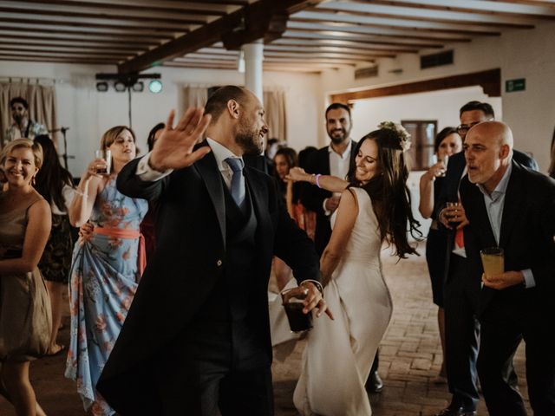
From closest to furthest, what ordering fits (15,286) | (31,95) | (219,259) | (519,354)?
1. (219,259)
2. (15,286)
3. (519,354)
4. (31,95)

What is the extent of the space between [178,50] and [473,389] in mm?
7446

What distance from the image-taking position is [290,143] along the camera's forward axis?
14219 mm

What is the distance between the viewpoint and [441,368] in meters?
4.10

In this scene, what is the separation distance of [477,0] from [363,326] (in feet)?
17.6

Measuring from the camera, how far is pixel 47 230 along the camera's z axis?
2877 mm

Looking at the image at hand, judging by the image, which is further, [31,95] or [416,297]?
[31,95]

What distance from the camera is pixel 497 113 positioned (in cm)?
1558

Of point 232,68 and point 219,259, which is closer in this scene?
point 219,259

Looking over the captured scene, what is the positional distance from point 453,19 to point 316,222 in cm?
499

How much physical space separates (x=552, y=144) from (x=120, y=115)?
1051cm

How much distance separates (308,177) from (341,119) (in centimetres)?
83

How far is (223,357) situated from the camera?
6.31 ft

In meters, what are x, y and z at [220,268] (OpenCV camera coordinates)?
(-0.17, 0.18, 1.84)

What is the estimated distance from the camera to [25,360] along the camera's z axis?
9.25ft

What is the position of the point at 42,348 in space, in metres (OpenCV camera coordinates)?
(-1.10, 0.66, 2.84)

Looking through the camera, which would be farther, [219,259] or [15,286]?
[15,286]

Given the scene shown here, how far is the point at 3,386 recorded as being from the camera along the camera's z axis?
9.60ft

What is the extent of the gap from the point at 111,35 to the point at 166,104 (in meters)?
3.93

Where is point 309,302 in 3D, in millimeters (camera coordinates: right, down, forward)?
(104, 311, 1987)

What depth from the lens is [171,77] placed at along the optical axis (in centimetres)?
1291

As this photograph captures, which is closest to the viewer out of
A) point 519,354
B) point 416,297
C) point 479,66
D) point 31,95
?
point 519,354
